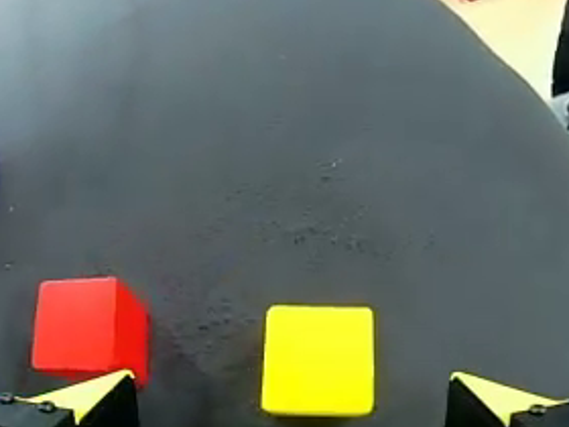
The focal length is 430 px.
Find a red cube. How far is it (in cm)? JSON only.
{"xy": [90, 328], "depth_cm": 12.1}
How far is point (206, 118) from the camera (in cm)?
19.9
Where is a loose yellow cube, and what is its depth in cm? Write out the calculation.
Position in the image: (315, 362)
Edge pixels: (263, 361), (374, 361)
Size in pixels = 374 - 263 = 111 px
Physical size ≈ 3.2 cm
Depth = focal length * physical size / size in pixels = 430 * 3.2 / 111 = 12.4 cm
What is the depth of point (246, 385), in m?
0.142
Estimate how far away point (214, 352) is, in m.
0.147
